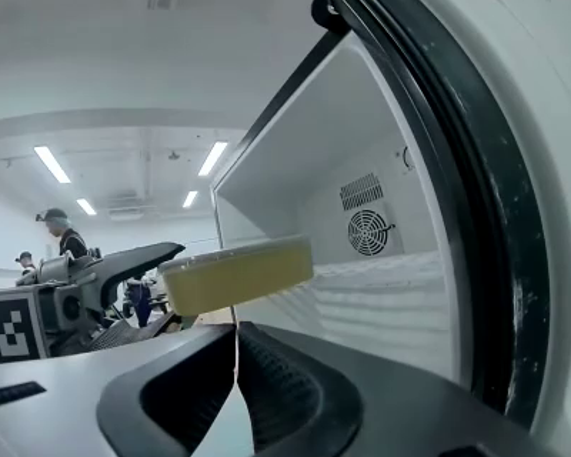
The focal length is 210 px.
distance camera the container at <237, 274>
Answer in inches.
It's about 6.9 inches away.
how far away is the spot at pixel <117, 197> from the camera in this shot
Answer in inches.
140.0 inches, roughly.
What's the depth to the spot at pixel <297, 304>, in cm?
Roughly 48.1 centimeters from the viewpoint.
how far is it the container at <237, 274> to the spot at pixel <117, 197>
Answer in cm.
Around 481.8 centimeters.
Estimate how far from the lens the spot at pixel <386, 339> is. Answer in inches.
Its depth is about 14.8 inches.
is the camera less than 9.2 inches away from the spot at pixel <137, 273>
Yep.
